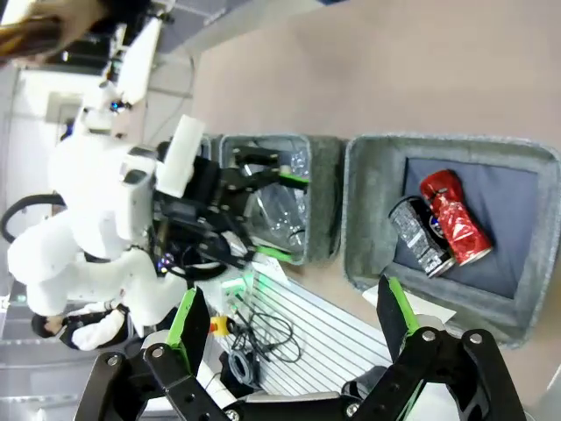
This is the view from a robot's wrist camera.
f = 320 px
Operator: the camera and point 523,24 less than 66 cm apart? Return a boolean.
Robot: true
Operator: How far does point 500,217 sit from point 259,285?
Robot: About 76.2 cm.
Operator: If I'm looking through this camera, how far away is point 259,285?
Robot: Roughly 98.5 cm from the viewpoint.
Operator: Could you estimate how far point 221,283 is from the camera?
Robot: That's 100.6 cm.
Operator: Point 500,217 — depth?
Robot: About 34.6 cm from the camera.
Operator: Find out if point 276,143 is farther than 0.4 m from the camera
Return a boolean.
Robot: true
